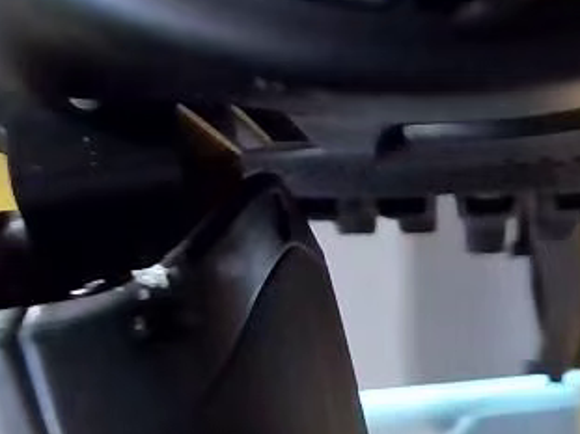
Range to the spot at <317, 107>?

Close to 2.5 inches.

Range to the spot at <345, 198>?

Close to 3.8 inches.

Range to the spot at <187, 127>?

Close to 2.9 inches.

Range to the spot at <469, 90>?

Close to 2.2 inches.

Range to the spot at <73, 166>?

Close to 3.0 inches.

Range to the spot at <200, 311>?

Close to 2.5 inches.

